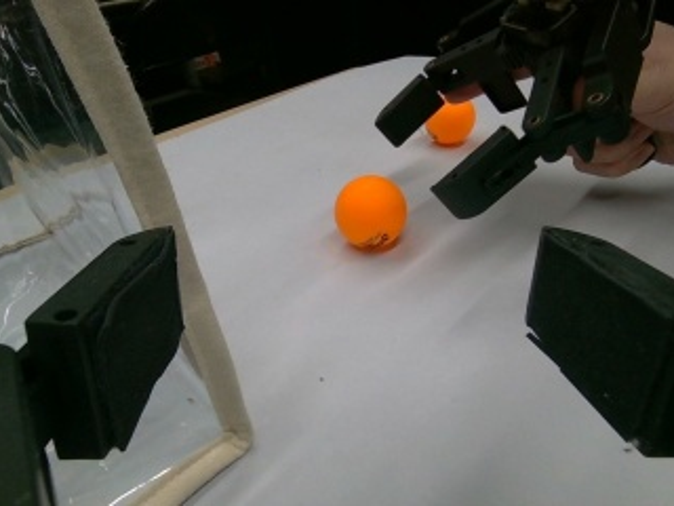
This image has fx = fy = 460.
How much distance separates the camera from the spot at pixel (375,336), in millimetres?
Maybe 208 millimetres.
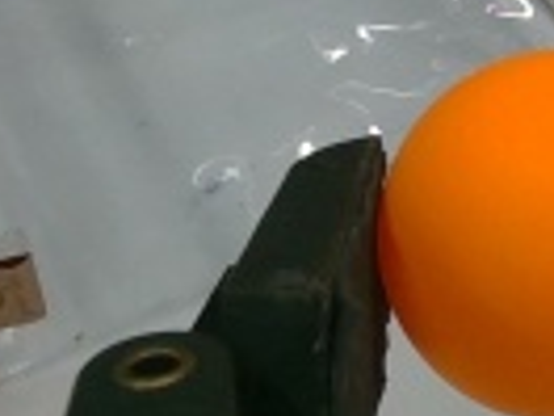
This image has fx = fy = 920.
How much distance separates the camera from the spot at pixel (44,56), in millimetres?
Maybe 340 millimetres.
